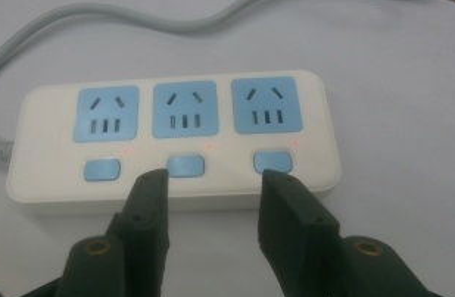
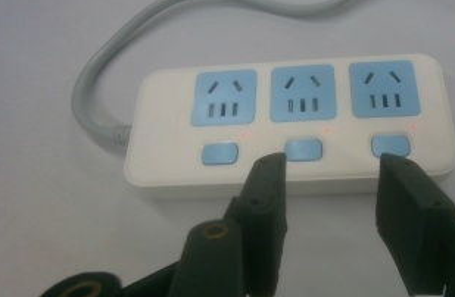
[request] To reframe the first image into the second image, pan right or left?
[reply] left
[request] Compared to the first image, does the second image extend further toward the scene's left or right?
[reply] left
